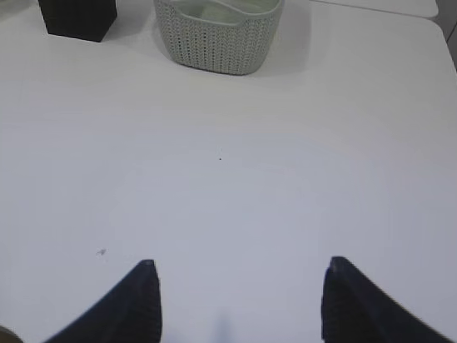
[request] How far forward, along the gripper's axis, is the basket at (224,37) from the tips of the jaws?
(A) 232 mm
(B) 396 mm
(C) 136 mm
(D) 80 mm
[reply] (B)
